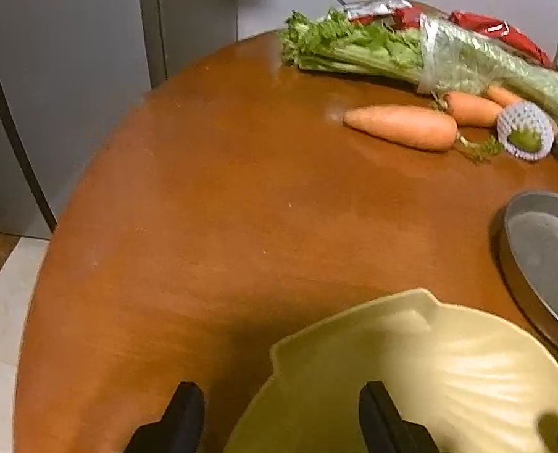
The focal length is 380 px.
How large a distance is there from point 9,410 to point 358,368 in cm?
109.1

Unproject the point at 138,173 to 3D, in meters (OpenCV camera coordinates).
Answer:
(-0.096, -0.039, 0.247)

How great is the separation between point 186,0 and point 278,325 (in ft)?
2.98

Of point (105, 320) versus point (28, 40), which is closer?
point (105, 320)

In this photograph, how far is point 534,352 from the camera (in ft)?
0.43

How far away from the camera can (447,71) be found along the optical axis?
0.33m

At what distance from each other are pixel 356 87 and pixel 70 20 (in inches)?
25.56

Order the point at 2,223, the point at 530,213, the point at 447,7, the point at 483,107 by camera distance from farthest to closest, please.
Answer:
the point at 2,223 > the point at 447,7 > the point at 483,107 > the point at 530,213

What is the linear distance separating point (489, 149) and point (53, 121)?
0.95 meters

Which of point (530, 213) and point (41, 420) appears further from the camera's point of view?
point (530, 213)

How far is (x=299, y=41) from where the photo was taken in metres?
0.35

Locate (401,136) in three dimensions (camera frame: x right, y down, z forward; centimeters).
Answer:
(9.3, -7.2, 27.7)

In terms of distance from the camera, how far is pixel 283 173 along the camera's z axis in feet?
0.82

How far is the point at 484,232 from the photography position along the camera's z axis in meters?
0.22

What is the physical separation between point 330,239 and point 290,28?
275 mm

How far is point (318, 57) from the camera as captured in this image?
0.36 m

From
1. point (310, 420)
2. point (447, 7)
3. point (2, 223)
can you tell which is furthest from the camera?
point (2, 223)

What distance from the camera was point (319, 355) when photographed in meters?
0.14

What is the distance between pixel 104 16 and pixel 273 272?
2.352 feet

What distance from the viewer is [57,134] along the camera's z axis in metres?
0.85

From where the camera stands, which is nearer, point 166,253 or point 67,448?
point 67,448

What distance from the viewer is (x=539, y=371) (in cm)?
12.7

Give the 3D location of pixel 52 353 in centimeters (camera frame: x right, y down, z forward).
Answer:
(-10.9, 5.6, 14.9)
